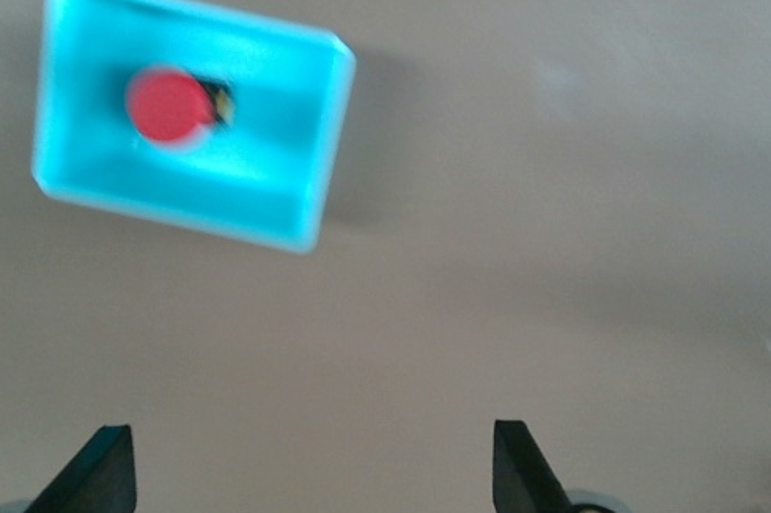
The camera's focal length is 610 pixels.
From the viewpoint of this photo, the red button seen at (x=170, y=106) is 29.1 cm away.
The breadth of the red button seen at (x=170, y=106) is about 4.0 cm.
